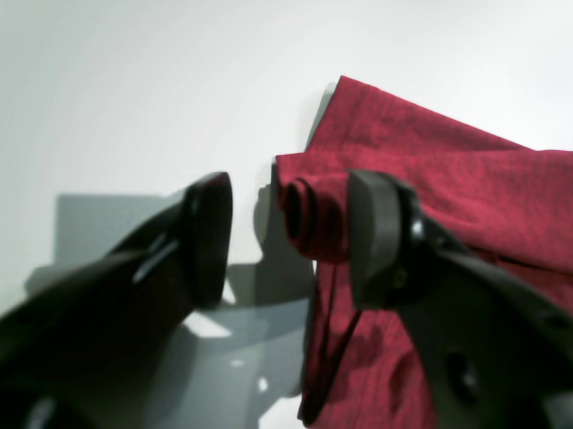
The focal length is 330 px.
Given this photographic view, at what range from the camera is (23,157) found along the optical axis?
0.498 ft

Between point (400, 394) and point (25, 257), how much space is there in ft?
0.571

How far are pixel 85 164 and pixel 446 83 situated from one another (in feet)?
0.668

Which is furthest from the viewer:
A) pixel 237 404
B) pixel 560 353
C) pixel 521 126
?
pixel 521 126

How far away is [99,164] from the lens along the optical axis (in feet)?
0.510

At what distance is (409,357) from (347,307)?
0.036 meters

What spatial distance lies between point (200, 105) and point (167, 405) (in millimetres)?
140

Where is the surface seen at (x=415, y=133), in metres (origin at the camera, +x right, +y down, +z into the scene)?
(0.072, -0.045, 0.177)

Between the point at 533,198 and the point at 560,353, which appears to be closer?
the point at 560,353

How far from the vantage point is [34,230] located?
0.474 ft

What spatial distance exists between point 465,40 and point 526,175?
0.097 meters

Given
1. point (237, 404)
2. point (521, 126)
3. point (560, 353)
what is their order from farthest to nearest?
point (521, 126), point (237, 404), point (560, 353)

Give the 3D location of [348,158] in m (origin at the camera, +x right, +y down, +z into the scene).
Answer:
(0.032, -0.029, 0.166)

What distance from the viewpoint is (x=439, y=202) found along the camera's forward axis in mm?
163

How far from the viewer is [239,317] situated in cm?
14.8

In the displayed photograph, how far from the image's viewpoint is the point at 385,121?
174 mm

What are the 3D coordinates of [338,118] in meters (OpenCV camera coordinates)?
(0.028, -0.051, 0.171)

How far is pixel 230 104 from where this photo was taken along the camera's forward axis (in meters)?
0.172

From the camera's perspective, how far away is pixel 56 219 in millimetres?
147

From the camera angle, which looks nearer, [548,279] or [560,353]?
[560,353]

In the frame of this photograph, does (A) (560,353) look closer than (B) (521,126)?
Yes

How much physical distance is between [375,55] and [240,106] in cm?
8.8

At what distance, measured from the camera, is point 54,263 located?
0.467ft
